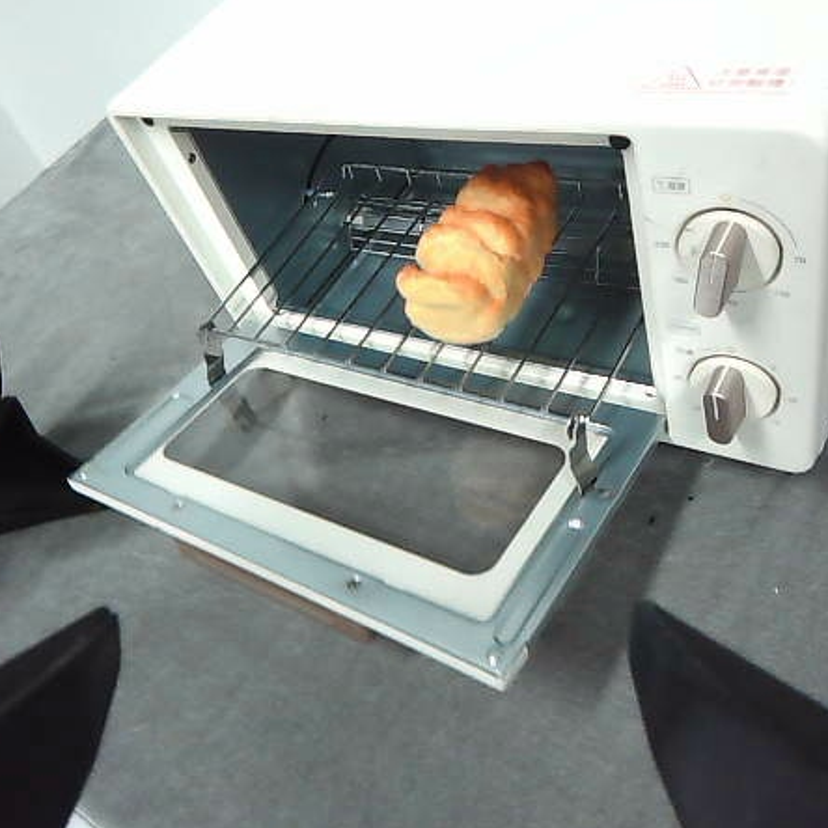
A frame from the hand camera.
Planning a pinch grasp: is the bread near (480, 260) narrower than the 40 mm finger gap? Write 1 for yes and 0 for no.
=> 0
